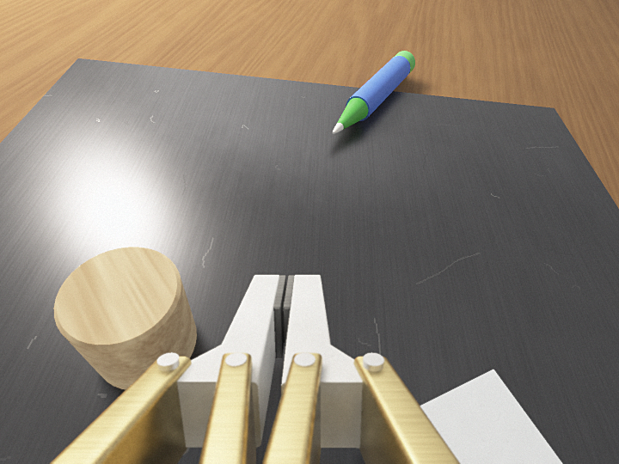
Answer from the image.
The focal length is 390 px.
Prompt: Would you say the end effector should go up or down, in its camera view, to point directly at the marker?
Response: Go up.

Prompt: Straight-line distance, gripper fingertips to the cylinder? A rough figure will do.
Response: Looks like 5 cm.

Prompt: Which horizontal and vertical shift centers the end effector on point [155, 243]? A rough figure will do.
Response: Shift it 7 cm left and 0 cm up.

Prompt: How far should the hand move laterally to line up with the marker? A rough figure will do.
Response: Roughly 5 cm right for the marker.

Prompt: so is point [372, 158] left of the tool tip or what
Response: no

